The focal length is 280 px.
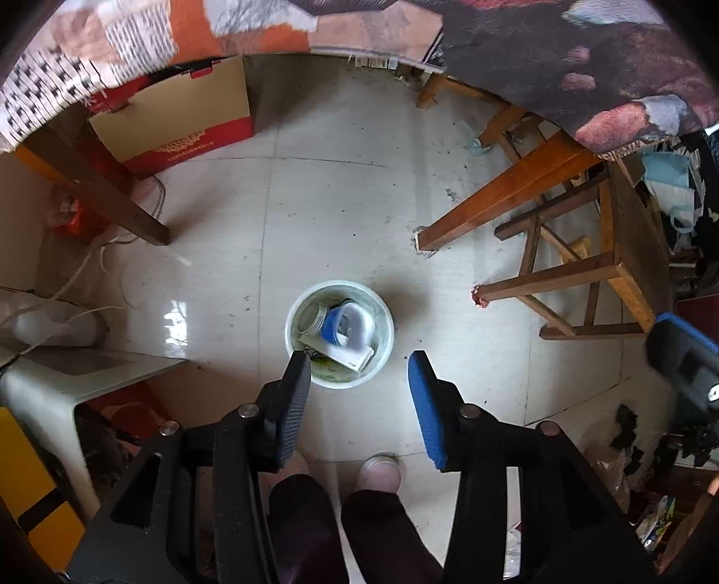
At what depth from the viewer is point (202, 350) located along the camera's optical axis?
19.86 inches

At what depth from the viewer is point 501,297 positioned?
0.595 meters

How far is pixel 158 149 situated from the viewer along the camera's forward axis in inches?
17.87

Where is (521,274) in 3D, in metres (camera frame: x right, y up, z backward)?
(0.354, 0.035, -0.532)

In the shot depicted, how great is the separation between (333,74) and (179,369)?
0.899 meters

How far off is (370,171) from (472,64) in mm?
539

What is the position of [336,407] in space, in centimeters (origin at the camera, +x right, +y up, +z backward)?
(-4.7, -24.9, -55.5)

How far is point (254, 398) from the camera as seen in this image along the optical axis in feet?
1.699

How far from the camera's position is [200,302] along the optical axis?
0.515 m

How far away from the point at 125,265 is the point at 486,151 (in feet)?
3.495

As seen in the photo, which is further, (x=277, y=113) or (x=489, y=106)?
(x=489, y=106)

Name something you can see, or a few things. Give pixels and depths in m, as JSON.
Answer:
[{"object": "bin", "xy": [340, 334], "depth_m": 0.463}]

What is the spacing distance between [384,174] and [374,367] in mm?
466

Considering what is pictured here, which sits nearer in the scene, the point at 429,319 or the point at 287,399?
the point at 287,399

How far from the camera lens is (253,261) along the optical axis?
1.812 ft

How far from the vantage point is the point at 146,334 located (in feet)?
1.550

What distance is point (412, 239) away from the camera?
641 millimetres

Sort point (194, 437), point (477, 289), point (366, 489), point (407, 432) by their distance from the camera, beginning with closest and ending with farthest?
point (194, 437) → point (366, 489) → point (407, 432) → point (477, 289)
